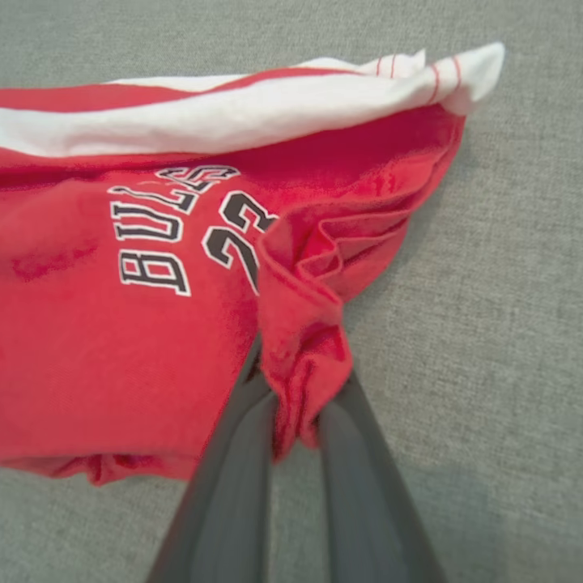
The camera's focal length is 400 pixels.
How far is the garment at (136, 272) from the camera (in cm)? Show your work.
Real size ≈ 13.3 cm
Endpoints: (128, 79), (146, 472)
Size in the image = √((146 - 128)² + (472 - 79)²) = 393 px
Distance = focal length × real size / size in the image = 400 × 13.3 / 393 = 13.5 cm
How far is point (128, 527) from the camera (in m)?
0.123
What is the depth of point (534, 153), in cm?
13.3
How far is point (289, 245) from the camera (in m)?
0.103
